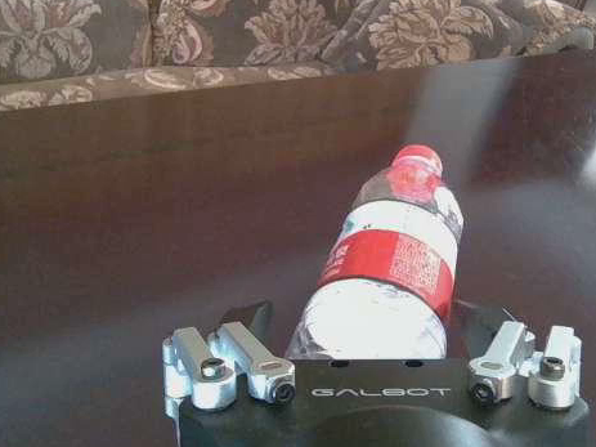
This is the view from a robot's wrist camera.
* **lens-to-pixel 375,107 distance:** 0.45 m
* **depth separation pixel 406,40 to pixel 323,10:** 0.22 m
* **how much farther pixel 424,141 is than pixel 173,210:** 0.11 m
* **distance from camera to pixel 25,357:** 0.23 m
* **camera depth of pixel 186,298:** 0.27 m
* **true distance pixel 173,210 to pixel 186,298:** 0.07 m
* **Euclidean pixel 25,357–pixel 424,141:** 0.32 m
